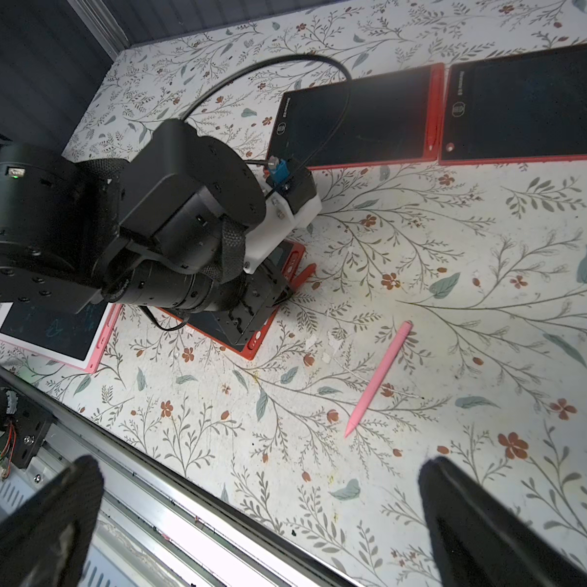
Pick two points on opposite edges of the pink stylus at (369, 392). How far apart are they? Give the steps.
Actual size ≈ 12.1 cm
Endpoints: (345, 437), (409, 321)
Size in the image = √((409 − 345)² + (437 − 321)²) = 132 px
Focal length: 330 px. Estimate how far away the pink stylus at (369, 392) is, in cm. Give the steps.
Depth = focal length × actual size ÷ size in the image = 330 × 12.1 ÷ 132 = 30.2 cm
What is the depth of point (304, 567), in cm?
28.4
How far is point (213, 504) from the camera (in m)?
0.33
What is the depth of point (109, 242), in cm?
18.4
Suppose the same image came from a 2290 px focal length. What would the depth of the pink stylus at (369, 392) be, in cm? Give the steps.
Depth = focal length × actual size ÷ size in the image = 2290 × 12.1 ÷ 132 = 209.9 cm
